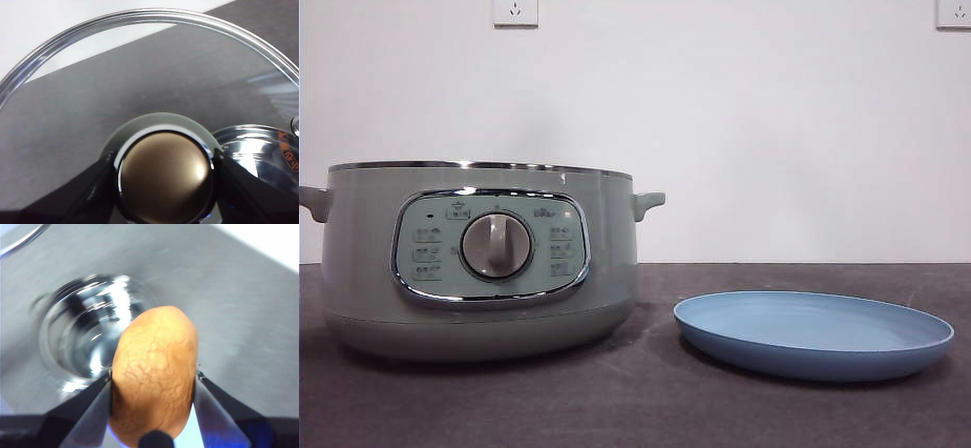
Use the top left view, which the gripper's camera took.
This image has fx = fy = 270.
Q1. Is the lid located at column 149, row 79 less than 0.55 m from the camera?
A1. Nope

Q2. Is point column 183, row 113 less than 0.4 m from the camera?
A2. Nope

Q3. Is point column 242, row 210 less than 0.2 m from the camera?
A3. Yep

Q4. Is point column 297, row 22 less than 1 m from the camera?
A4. Yep

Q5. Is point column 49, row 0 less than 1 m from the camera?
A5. Yep

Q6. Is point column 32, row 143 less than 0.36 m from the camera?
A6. Nope

